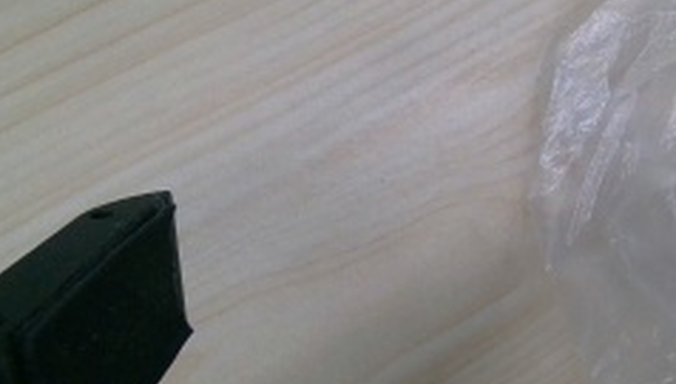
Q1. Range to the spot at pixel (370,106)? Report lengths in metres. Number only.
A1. 0.179

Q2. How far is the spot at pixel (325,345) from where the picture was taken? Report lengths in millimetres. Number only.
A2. 162

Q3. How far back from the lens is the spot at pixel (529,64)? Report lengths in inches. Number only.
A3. 6.9

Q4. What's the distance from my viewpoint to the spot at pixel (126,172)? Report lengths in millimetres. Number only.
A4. 185

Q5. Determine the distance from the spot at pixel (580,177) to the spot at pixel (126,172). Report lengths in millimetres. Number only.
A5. 129

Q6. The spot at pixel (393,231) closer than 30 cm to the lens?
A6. Yes

